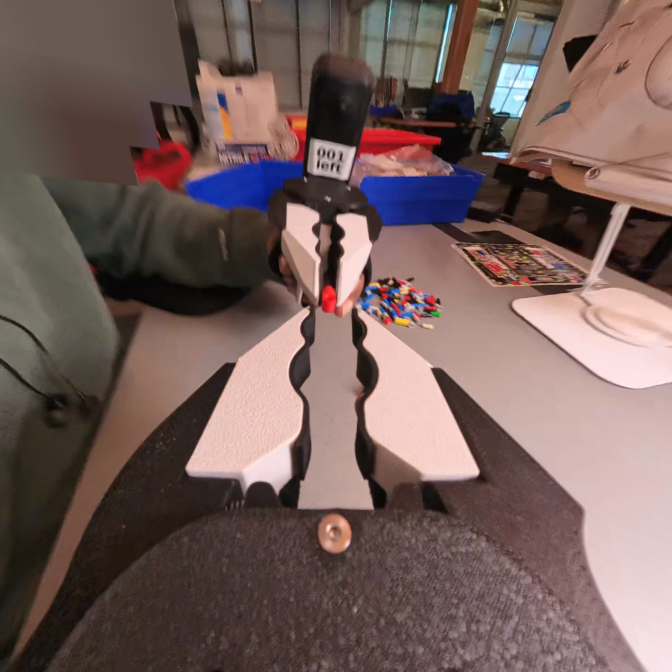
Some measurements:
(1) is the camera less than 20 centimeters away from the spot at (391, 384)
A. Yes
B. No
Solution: A.
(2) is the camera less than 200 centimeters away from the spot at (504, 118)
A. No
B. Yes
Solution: A.
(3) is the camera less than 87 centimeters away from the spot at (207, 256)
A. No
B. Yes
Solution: B.
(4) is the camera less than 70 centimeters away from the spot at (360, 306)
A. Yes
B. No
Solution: A.
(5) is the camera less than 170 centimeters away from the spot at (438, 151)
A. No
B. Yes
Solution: A.
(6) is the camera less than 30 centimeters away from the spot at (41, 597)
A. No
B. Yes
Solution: B.
